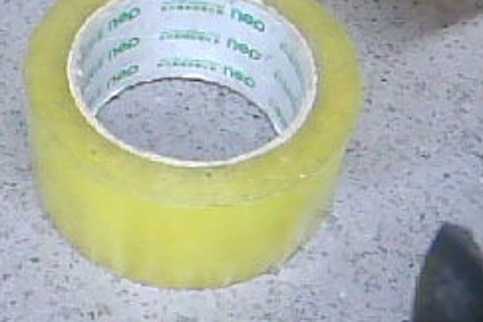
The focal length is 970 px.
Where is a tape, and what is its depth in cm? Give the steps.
Location: (169, 223)
Opposite edges: (30, 123), (354, 123)
Size in the image = 354 - 30 = 324 px
Real size ≈ 10.2 cm
Depth = focal length · real size / size in the image = 970 · 10.2 / 324 = 30.5 cm
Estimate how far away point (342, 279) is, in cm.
32.6
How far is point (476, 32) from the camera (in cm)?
40.3
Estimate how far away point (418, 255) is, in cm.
33.4
